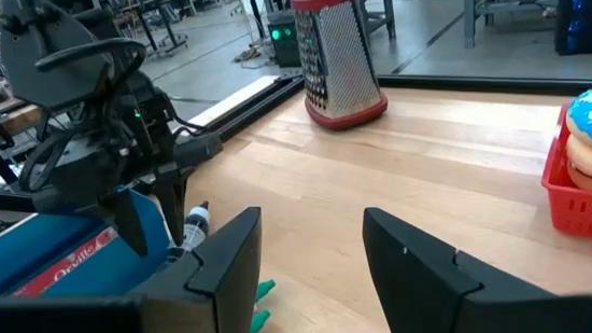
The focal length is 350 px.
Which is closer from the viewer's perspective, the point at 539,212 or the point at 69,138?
the point at 69,138

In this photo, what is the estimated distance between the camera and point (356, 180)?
0.451 metres

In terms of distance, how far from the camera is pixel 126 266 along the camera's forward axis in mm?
360

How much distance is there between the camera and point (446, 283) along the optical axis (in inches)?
2.52

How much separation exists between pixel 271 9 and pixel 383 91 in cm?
377.4

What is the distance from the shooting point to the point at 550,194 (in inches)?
11.56

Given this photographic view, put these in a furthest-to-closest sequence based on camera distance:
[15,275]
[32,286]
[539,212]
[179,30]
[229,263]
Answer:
1. [179,30]
2. [15,275]
3. [539,212]
4. [32,286]
5. [229,263]

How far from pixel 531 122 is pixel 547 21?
3.372 m

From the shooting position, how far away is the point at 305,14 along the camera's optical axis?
50.2 centimetres

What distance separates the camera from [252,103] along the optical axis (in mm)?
740

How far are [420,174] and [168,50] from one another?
6.448m

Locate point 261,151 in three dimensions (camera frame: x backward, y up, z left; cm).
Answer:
(-57.9, 2.5, 5.8)

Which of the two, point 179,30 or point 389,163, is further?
point 179,30

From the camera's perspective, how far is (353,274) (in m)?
0.332

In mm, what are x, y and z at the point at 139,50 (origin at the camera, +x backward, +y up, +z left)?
(-305, 104, 140)

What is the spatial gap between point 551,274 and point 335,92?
352 mm

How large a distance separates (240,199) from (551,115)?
0.421 metres

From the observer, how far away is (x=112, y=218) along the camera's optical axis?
0.345 metres

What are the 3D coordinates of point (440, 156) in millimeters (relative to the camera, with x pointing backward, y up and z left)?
(-448, 12, -182)

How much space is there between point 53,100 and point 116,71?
0.090 m

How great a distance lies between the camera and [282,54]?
3.787 m

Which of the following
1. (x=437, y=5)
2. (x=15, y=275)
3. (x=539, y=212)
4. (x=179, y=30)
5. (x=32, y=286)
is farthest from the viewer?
(x=179, y=30)

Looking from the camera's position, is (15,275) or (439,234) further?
(15,275)
